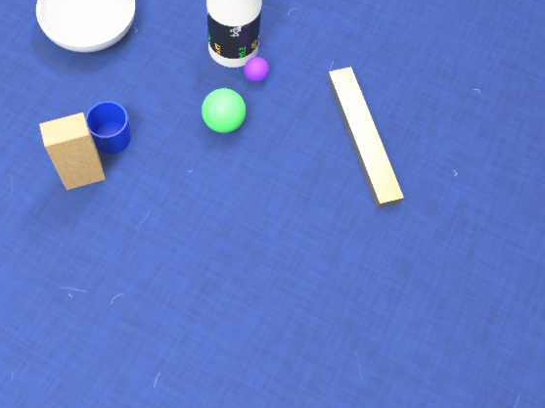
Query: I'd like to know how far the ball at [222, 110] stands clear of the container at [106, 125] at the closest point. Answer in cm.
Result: Roughly 7.1 cm.
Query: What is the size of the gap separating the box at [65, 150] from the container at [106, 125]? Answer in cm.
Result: Roughly 0.6 cm.
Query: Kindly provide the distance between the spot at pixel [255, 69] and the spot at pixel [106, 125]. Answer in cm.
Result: Roughly 15.9 cm.
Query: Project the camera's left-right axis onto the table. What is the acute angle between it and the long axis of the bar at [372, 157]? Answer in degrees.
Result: Roughly 74 deg.
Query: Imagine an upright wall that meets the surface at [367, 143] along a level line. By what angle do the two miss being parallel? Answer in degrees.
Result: Roughly 90 deg.
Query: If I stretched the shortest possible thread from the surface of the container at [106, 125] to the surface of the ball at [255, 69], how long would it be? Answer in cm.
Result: Roughly 12.9 cm.
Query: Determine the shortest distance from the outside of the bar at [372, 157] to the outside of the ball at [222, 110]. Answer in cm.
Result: Roughly 9.6 cm.
